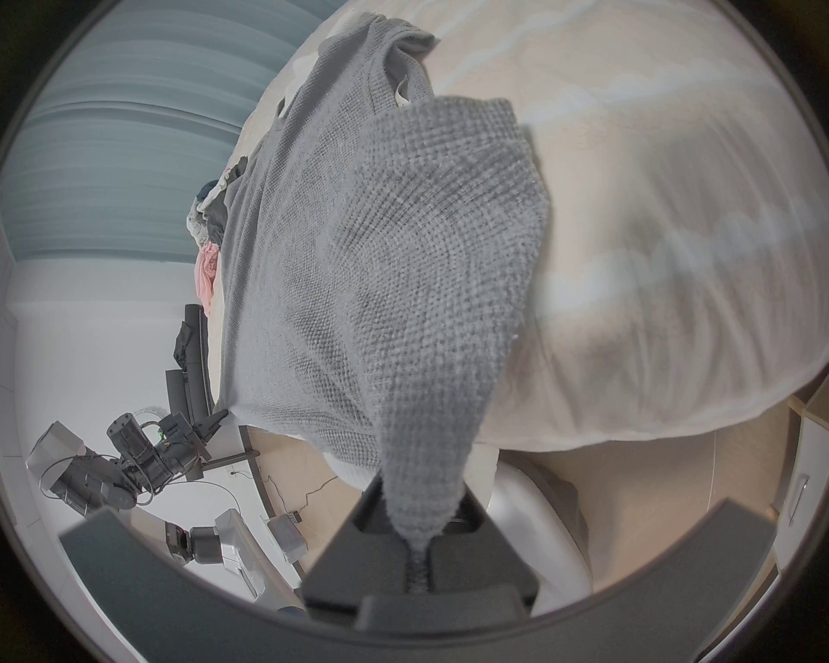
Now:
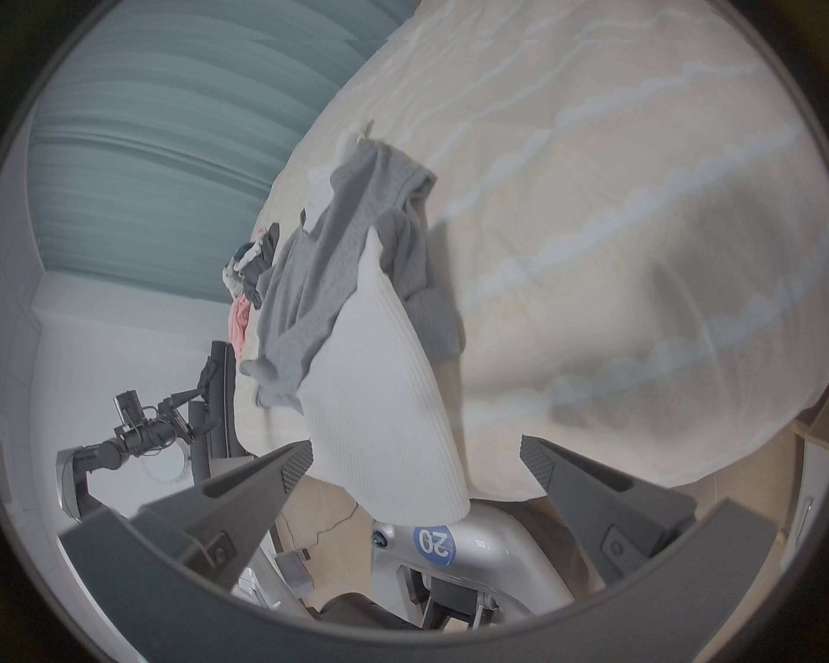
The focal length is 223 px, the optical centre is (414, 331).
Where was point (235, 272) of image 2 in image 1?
[198, 214]
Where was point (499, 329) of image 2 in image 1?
[572, 165]
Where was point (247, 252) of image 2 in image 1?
[211, 190]
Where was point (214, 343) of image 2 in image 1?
[187, 307]
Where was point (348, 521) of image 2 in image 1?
[335, 480]
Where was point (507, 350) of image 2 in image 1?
[589, 193]
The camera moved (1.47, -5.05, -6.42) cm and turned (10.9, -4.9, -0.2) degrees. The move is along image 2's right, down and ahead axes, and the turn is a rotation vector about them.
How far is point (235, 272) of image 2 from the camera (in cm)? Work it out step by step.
In image 1: (198, 214)
Lens distortion: too large to triangulate
Depth by eye ≈ 62.3 cm
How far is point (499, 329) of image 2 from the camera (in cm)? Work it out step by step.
In image 1: (572, 165)
Lens distortion: too large to triangulate
Depth by eye ≈ 13.2 cm
